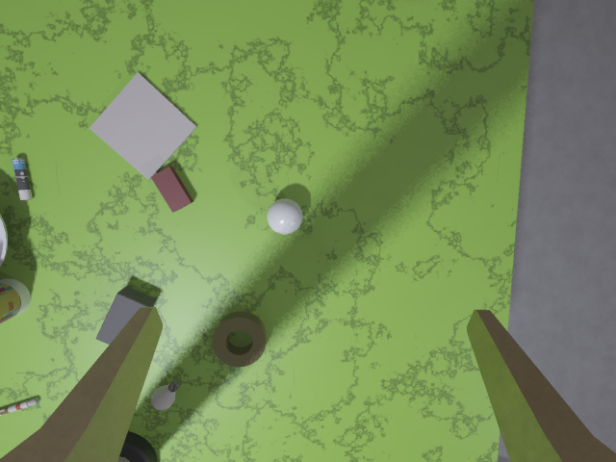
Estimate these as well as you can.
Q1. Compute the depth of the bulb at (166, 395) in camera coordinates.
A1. Approx. 16.4in.

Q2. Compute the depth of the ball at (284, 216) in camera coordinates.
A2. Approx. 14.7in.

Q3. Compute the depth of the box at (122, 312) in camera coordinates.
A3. Approx. 15.5in.

